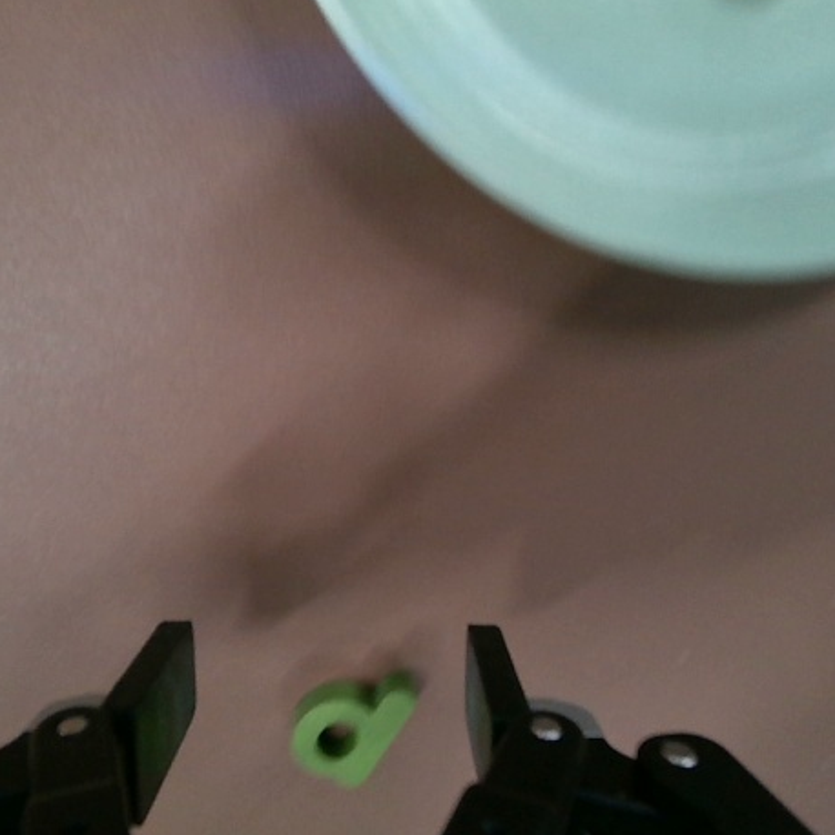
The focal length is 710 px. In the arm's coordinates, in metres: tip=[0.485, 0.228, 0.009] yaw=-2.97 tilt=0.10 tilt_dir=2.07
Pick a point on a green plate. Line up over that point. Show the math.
Green plate: at (693, 117)
Going straight down, the gripper lands at: (335, 618)
Error right in the image ≈ 0.080 m
Error up in the image ≈ 0.121 m
Image right, in the arm's axes = (cos(yaw), sin(yaw)) = (cos(-2.97), sin(-2.97)) = (-0.985, -0.171)
Image up, in the arm's axes = (-sin(yaw), cos(yaw)) = (0.171, -0.985)
Move = error right * image right + error up * image up = 0.080 * (-0.985, -0.171) + 0.121 * (0.171, -0.985) = (-0.058, -0.133) m
Goal = tip + move = (0.485, 0.228) + (-0.058, -0.133) = (0.427, 0.095) m
Distance to move = sqrt((-0.058)^2 + (-0.133)^2) = 0.145 m
Lined up before moving (within 0.02 m)? 0.145 >= 0.02, so no
